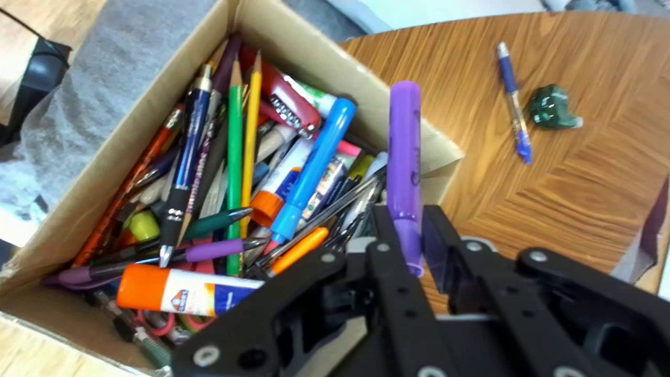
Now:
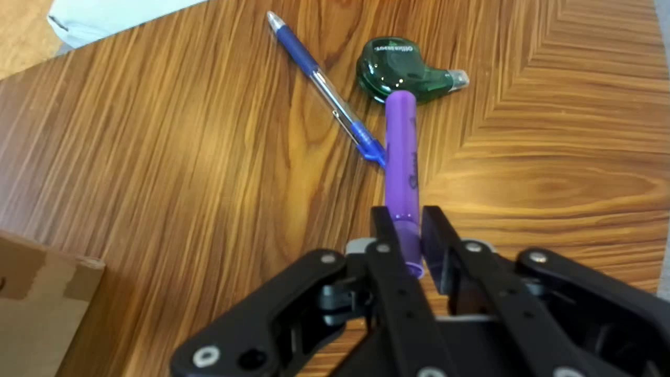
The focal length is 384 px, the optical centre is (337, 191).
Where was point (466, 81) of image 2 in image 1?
[580, 125]
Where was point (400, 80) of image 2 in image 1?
[551, 115]
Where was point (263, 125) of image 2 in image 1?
[478, 114]
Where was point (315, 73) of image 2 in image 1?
[512, 92]
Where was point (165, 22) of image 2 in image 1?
[446, 26]
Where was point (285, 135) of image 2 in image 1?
[486, 124]
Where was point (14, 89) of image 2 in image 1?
[369, 44]
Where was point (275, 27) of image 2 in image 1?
[501, 54]
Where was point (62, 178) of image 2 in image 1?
hidden
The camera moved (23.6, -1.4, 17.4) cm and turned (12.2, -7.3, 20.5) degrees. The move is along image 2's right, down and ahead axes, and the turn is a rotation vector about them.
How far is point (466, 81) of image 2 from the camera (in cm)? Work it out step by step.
In image 1: (580, 125)
Lens distortion: small
With the camera's turn undone = (580, 125) rotated by (-12.2, 7.3, -20.5) degrees = (615, 110)
Parallax in x = 615 − 466 = 149 px
Pixels from centre = 615 − 337 = 278 px
Depth = (focal length × move right − pixels from centre × move ahead) ÷ parallax = (384 × 23.6 − 278 × 17.4) ÷ 149 = (9062.4 − 4837.2) ÷ 149 = 4225.2 ÷ 149 = 28.4 cm
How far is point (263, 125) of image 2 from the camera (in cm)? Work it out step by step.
In image 1: (478, 114)
Lens distortion: small
With the camera's turn undone = (478, 114) rotated by (-12.2, 7.3, -20.5) degrees = (507, 140)
Parallax in x = 507 − 263 = 244 px
Pixels from centre = 507 − 337 = 170 px
Depth = (focal length × move right − pixels from centre × move ahead) ÷ parallax = (384 × 23.6 − 170 × 17.4) ÷ 244 = (9062.4 − 2958) ÷ 244 = 6104.4 ÷ 244 = 25.0 cm
